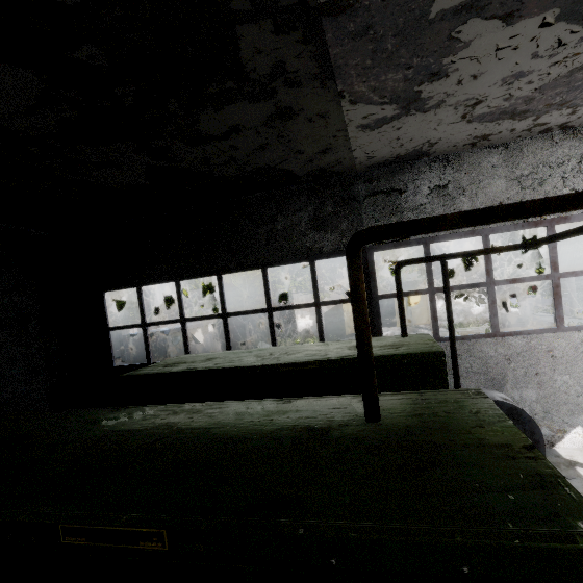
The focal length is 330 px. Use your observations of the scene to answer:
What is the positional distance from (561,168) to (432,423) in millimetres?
7490

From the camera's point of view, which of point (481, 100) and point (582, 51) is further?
point (481, 100)

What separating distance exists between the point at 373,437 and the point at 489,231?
6840 millimetres

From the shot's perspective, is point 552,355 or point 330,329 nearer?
point 552,355

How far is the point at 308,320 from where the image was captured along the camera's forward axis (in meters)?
31.8

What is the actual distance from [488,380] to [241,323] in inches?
699

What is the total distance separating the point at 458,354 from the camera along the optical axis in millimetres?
7578

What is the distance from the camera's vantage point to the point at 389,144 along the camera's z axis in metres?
6.79

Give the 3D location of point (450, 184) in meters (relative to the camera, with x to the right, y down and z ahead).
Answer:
(3.64, -2.42, 7.61)

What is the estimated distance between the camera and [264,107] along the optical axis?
5076mm

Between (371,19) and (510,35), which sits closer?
(371,19)

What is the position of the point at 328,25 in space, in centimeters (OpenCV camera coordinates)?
(40, -282, 368)

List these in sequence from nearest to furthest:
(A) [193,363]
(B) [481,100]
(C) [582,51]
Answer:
1. (C) [582,51]
2. (B) [481,100]
3. (A) [193,363]

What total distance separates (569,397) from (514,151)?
5.54 metres

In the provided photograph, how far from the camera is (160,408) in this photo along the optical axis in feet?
12.7

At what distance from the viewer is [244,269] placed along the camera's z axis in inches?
356

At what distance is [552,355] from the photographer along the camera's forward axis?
7.05 m

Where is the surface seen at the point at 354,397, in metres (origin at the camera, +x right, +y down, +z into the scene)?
(0.64, 1.09, 3.32)

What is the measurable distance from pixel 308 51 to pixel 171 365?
588cm

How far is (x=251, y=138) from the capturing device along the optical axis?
5.97 metres

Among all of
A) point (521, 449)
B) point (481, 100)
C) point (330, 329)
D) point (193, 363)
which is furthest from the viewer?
point (330, 329)

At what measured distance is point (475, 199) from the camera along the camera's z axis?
747 cm

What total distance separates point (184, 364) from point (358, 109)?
564 cm
